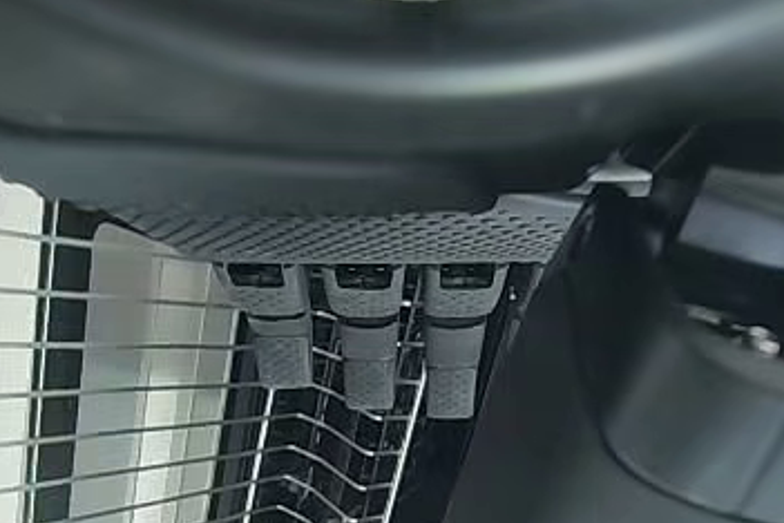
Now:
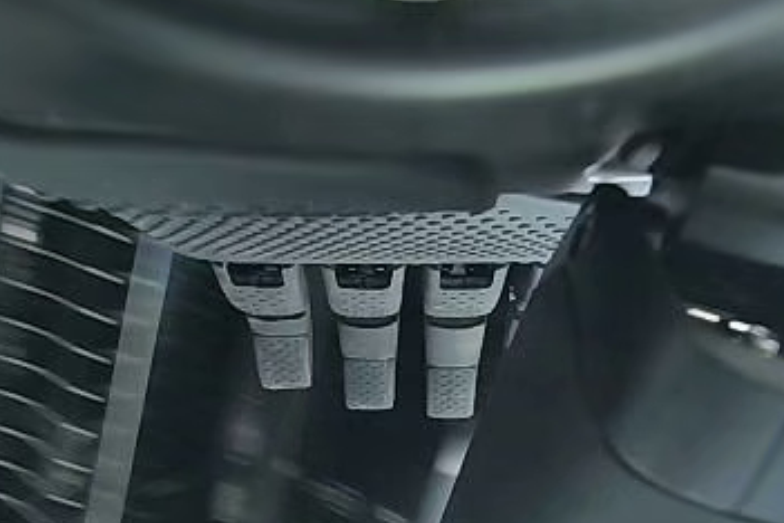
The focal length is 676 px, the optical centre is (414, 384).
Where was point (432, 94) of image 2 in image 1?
on the gripper
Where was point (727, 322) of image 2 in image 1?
on the gripper
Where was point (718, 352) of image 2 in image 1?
on the gripper
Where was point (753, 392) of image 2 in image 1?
on the gripper
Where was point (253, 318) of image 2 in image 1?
on the gripper
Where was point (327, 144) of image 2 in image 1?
on the gripper
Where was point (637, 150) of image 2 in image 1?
on the gripper
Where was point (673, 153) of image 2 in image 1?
on the gripper
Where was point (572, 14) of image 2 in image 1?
on the gripper
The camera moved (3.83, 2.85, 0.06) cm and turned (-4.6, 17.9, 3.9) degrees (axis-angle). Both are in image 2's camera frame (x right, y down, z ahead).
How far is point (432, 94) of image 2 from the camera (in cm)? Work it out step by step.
Match in image 1: it moves with the camera, so can't triangulate
Estimated depth ≈ 5.1 cm
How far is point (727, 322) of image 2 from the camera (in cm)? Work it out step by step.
Match in image 1: it moves with the camera, so can't triangulate
Estimated depth ≈ 5.3 cm
